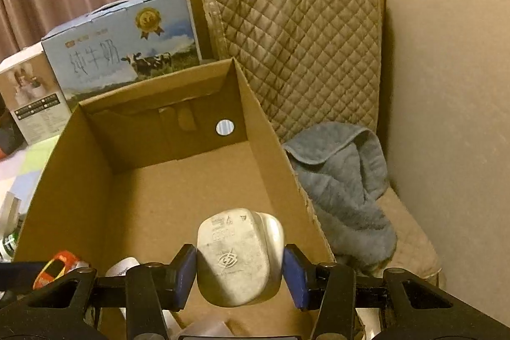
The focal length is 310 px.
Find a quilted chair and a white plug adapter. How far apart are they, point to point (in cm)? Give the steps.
Quilted chair: at (303, 47), depth ≈ 65.5 cm
White plug adapter: at (238, 257), depth ≈ 12.7 cm
Offset in the image plane ≈ 35.8 cm
Depth offset = 65.5 − 12.7 = 52.8 cm
Total distance = √(offset in the image plane² + depth offset²) = √(35.8² + 52.8²) = 63.8 cm
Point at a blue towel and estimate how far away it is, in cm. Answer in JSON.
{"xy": [345, 180], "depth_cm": 67.9}
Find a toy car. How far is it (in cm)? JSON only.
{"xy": [55, 267], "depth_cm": 16.3}
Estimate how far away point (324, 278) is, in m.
0.098
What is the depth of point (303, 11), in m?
0.607
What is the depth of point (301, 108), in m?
0.736
